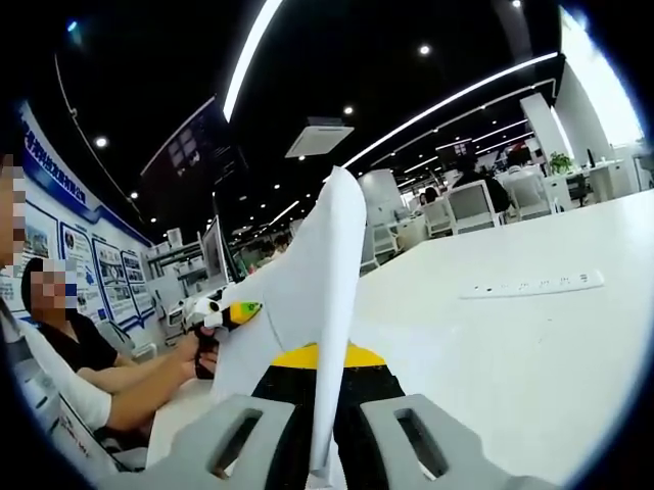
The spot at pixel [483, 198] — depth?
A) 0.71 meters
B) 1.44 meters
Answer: B
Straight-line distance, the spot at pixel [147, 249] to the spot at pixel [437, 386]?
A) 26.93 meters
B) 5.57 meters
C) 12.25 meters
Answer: B
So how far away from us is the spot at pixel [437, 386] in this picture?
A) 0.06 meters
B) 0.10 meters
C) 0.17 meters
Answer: C
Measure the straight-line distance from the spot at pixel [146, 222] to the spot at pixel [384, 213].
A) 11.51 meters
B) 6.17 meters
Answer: B
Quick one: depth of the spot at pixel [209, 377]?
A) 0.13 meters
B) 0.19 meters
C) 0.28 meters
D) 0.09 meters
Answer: C
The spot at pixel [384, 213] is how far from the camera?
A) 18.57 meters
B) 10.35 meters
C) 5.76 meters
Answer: C
